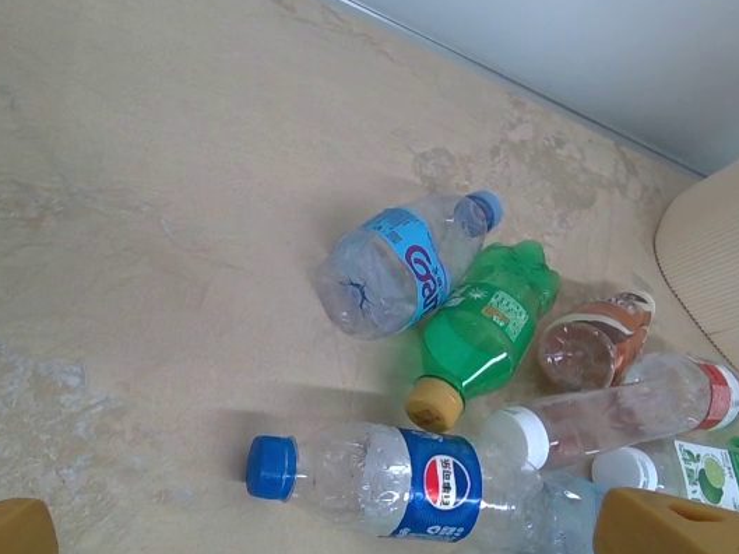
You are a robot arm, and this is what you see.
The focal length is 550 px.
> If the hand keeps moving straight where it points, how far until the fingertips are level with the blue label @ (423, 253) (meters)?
Roughly 0.25 m.
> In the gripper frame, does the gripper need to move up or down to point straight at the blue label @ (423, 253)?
Down.
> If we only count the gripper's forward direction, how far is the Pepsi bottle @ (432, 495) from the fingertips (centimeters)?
Roughly 13 cm.
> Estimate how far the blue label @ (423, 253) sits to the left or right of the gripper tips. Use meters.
0.06 m to the right.
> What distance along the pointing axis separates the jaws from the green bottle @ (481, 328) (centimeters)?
Roughly 22 cm.
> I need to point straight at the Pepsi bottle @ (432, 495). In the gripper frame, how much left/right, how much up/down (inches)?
2 in to the right, 5 in down.
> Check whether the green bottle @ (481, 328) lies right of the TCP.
Yes.
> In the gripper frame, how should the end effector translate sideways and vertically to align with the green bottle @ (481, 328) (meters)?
0.10 m to the right, 0.08 m down.
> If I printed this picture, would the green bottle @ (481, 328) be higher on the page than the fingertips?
Yes.
